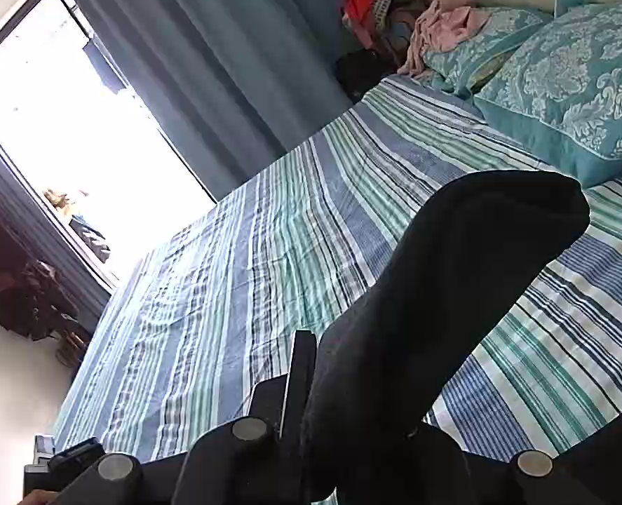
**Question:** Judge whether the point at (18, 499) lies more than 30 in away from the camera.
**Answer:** yes

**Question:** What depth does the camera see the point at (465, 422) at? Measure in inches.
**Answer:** The point at (465, 422) sits about 15 in away.

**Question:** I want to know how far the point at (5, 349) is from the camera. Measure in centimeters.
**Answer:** I'd say 222 cm.

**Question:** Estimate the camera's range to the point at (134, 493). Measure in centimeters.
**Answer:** Looks like 6 cm.

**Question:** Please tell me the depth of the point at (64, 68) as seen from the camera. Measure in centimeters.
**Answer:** Somewhere near 285 cm.

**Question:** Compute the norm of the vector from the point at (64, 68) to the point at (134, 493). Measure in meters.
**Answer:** 3.73 m

